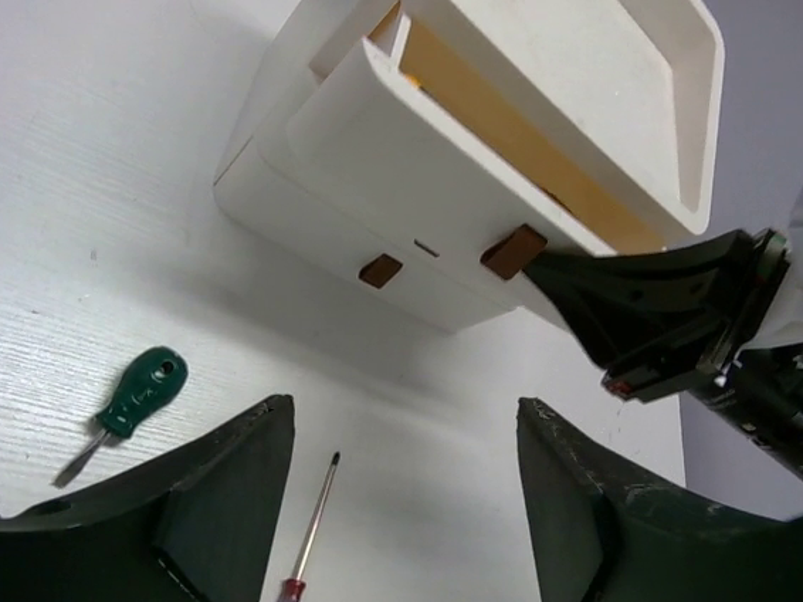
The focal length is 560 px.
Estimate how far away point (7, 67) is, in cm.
35.7
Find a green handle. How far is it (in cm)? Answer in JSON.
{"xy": [155, 376], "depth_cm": 34.2}
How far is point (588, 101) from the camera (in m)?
0.34
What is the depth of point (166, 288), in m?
0.39
